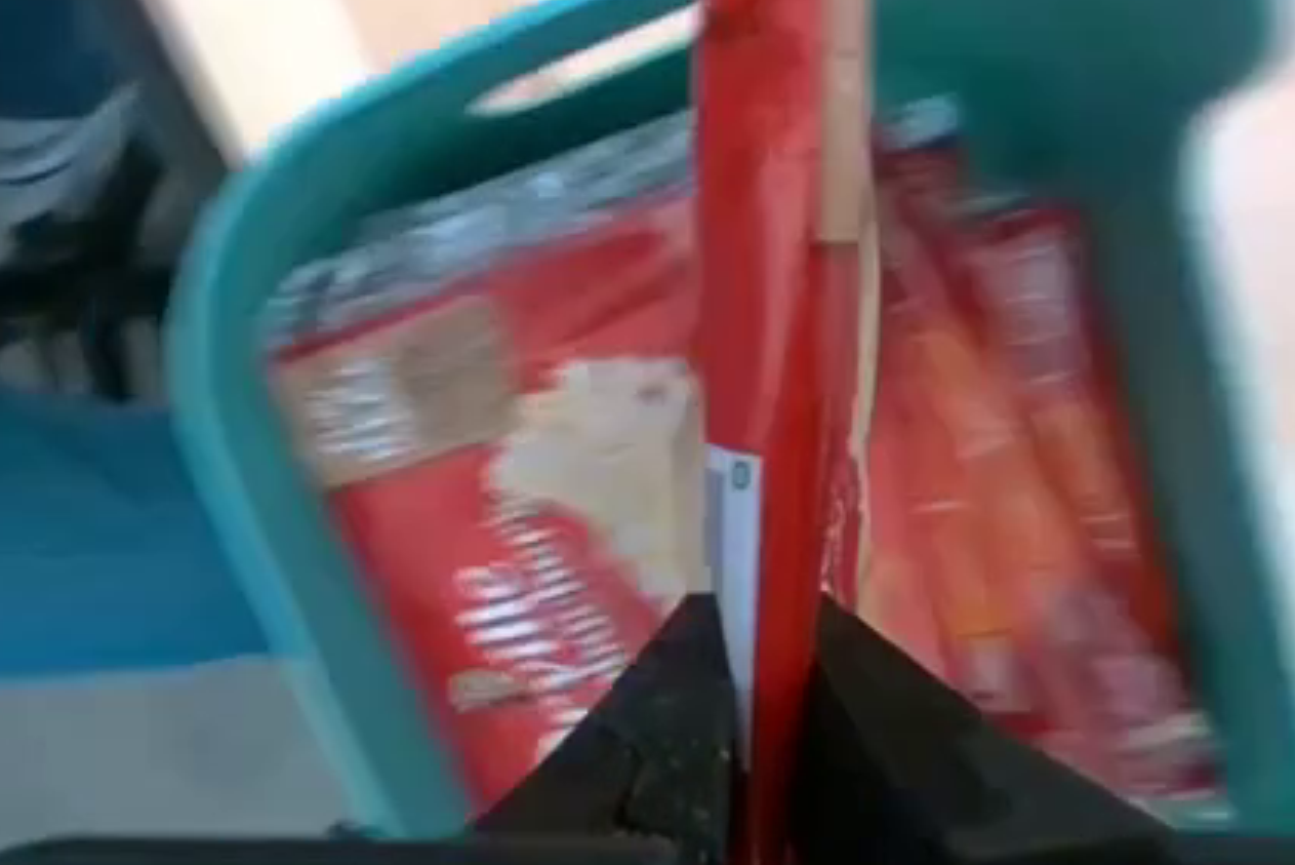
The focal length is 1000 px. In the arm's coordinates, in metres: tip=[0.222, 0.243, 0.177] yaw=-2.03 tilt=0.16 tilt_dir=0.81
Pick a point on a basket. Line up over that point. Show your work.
Basket: at (253, 303)
Going straight down, the gripper lands at: (778, 333)
Offset right in the image ≈ -0.097 m
Offset up in the image ≈ 0.021 m
Image right, in the arm's axes = (cos(yaw), sin(yaw)) = (cos(-2.03), sin(-2.03)) = (-0.443, -0.896)
Image up, in the arm's axes = (-sin(yaw), cos(yaw)) = (0.896, -0.443)
Move = offset right × image right + offset up × image up = -0.097 × (-0.443, -0.896) + 0.021 × (0.896, -0.443) = (0.062, 0.078) m
Goal = tip + move = (0.222, 0.243) + (0.062, 0.078) = (0.284, 0.321) m
Distance to move = √(0.062² + 0.078²) = 0.100 m
Lined up before moving (within 0.02 m)? 0.100 ≥ 0.02, so no
